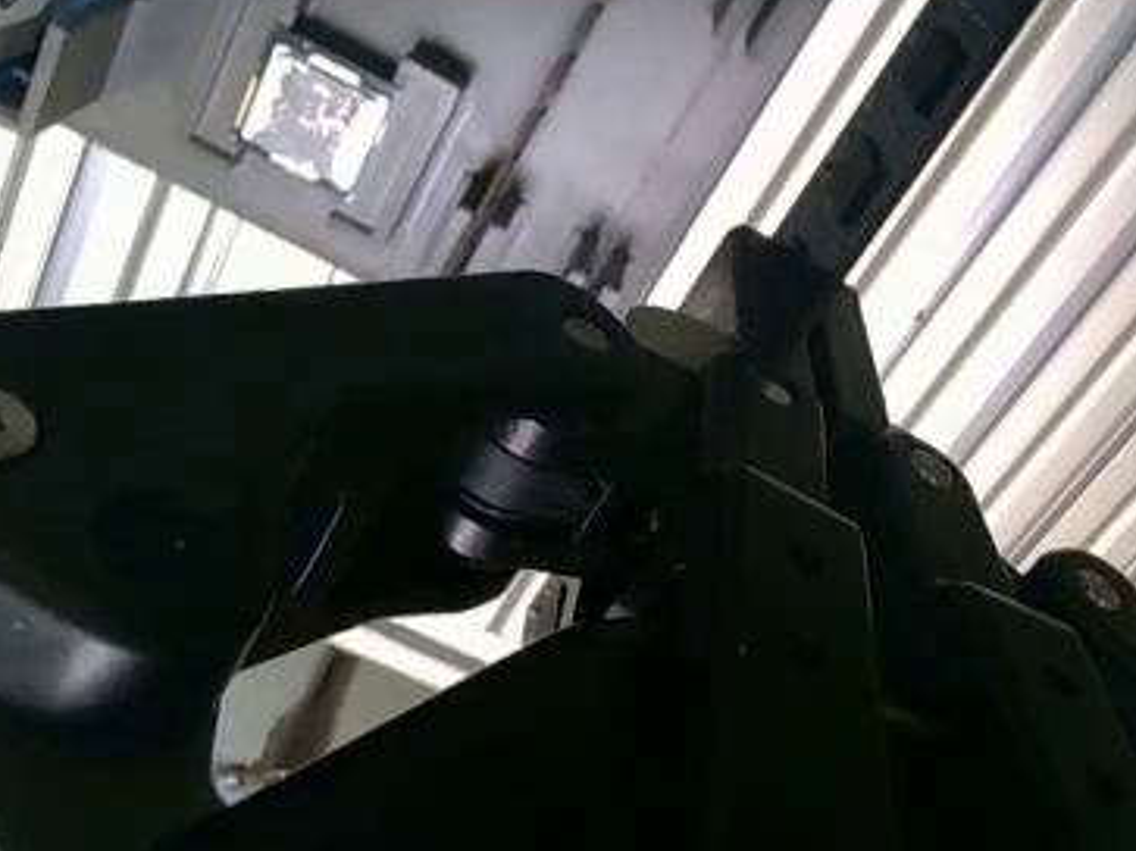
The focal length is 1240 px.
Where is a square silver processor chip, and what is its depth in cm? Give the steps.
Location: (314, 114)
Opposite edges: (255, 85), (376, 145)
Size in pixels = sqrt((376 - 255)^2 + (145 - 85)^2) = 135 px
Actual size: about 3.5 cm
Depth = focal length * actual size / size in pixels = 1240 * 3.5 / 135 = 32.1 cm
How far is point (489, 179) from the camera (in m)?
0.351
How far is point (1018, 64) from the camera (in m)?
0.342
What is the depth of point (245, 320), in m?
0.092
